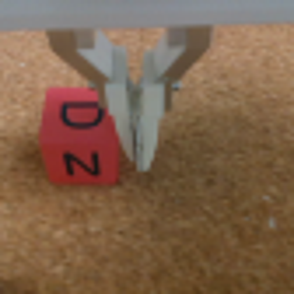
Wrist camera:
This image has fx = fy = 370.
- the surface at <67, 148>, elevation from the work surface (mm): 20
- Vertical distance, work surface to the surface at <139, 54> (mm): 0
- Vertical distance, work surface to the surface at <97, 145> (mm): 24
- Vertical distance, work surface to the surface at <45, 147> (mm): 20
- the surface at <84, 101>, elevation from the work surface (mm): 30
